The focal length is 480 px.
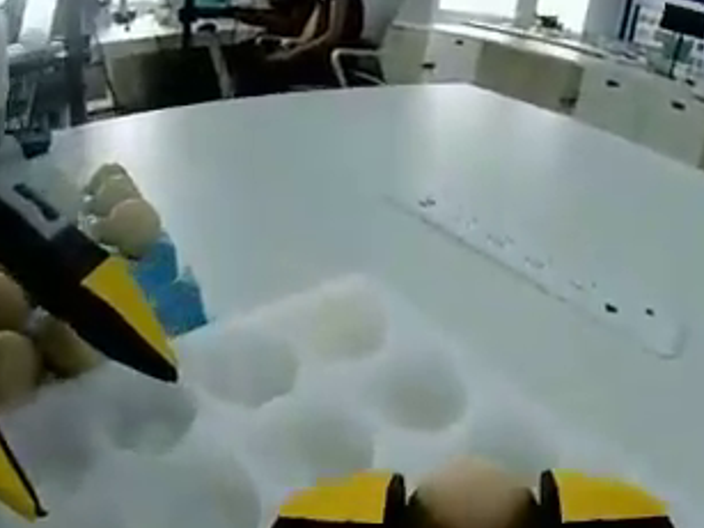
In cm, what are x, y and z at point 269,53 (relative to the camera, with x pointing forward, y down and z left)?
(204.1, -93.1, 41.2)

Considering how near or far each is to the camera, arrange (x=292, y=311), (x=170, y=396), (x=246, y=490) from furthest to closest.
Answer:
(x=292, y=311) > (x=170, y=396) > (x=246, y=490)

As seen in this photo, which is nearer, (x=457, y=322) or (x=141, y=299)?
(x=141, y=299)

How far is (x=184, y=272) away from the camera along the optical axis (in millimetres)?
266

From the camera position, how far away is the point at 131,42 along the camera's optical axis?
1.832 meters

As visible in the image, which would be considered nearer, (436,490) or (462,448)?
(436,490)

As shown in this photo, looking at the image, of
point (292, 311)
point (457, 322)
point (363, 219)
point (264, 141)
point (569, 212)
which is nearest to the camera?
point (292, 311)

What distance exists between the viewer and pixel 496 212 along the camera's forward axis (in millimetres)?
440

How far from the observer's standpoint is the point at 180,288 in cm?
25.7

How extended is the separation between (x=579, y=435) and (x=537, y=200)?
0.344m

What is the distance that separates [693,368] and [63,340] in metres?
0.357

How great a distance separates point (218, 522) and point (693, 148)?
2525 mm

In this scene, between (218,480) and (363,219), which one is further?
(363,219)

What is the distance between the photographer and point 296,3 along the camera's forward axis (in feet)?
7.327

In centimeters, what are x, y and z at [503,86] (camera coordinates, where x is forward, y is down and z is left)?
(295.5, -119.1, -96.9)

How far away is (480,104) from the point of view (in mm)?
869

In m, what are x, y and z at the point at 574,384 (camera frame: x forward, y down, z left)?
(0.246, 0.070, -0.122)

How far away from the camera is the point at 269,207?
0.422 metres

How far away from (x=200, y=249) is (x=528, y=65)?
10.297 feet

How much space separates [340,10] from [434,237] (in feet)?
6.157

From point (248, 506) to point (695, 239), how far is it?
0.495m

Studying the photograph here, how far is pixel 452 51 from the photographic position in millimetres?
3028

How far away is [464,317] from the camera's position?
0.982 ft
